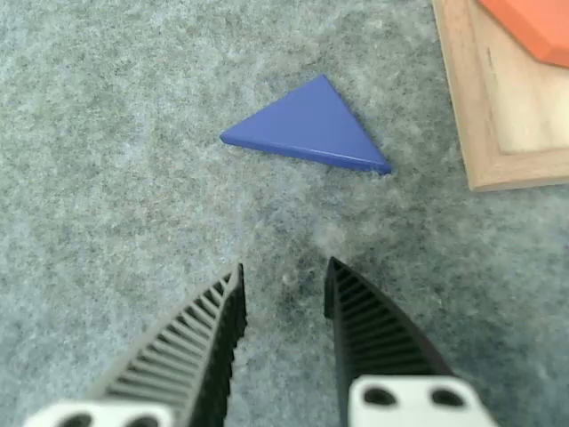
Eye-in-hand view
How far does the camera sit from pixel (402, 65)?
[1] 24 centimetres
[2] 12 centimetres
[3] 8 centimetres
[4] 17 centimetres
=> 4
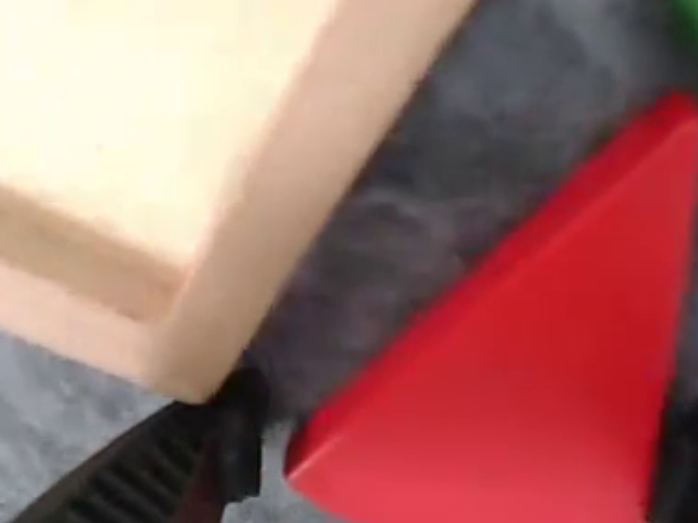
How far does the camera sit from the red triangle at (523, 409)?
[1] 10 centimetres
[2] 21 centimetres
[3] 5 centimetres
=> 1
